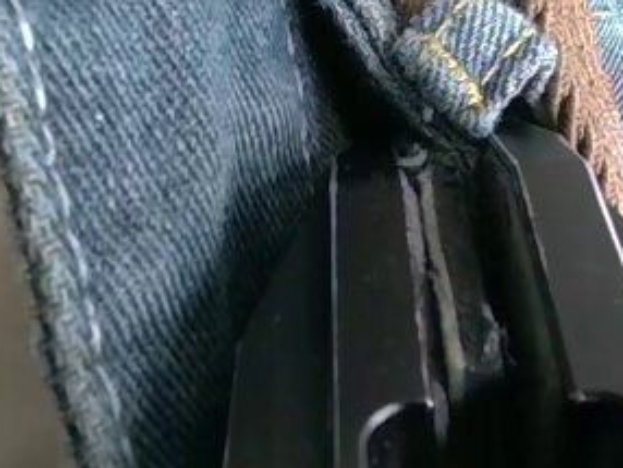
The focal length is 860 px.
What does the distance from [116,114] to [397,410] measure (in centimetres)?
3.3

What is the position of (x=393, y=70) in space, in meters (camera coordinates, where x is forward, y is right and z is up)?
(0.084, 0.008, 0.016)

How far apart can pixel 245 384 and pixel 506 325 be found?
0.068 ft

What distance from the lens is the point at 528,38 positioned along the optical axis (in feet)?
0.272

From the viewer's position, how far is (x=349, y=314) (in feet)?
0.211

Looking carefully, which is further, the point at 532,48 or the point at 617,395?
the point at 532,48

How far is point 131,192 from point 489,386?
3.2 cm

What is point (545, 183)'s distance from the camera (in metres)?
0.072

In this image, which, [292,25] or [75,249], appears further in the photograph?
[292,25]

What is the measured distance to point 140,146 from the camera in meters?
0.071

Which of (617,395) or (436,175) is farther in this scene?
(436,175)

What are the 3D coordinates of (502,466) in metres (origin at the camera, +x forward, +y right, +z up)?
(0.067, 0.015, -0.018)

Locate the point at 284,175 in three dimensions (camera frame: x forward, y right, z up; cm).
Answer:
(8.4, -0.3, 0.6)

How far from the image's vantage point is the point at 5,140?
0.066m

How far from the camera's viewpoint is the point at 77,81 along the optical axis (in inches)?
2.73

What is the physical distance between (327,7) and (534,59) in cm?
2.2

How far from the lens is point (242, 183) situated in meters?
0.079

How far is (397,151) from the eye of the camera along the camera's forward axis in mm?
84

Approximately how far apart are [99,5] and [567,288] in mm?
44

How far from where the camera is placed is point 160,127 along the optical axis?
73 millimetres

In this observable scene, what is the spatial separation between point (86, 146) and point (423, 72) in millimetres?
32
